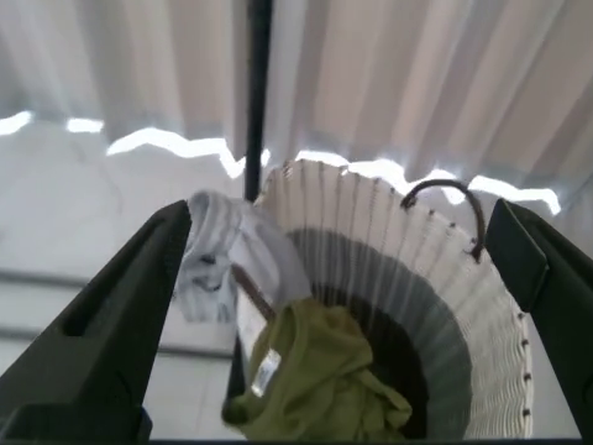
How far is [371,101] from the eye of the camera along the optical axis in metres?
1.222

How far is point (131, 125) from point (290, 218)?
2.861ft

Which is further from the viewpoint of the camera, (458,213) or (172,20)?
(458,213)

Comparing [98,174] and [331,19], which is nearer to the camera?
[331,19]

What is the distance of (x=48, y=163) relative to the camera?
1.250m

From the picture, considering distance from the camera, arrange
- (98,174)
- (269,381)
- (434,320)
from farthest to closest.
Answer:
(98,174) > (434,320) > (269,381)

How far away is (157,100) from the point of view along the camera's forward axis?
1.309 meters

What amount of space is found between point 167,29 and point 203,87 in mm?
189

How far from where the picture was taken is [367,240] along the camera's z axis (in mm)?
742

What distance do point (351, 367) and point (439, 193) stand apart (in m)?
1.089

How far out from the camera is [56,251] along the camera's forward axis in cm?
103.3

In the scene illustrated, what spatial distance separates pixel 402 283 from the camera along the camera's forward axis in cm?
73.8

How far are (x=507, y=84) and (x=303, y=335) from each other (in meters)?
1.092

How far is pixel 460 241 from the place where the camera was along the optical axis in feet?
1.921

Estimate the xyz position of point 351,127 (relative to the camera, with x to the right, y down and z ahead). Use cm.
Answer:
(18.4, -31.1, 129.8)

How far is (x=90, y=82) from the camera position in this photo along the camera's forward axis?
128.1 centimetres

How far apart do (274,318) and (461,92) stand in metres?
1.037

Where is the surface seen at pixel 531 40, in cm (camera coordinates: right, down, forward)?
(63.2, -48.8, 102.6)

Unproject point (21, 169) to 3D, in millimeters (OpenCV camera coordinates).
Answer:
(-826, -158, 1215)

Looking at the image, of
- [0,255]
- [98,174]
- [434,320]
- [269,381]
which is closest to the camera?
[269,381]

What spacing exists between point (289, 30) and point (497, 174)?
874mm

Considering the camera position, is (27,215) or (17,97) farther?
(17,97)

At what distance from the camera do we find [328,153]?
4.529 feet
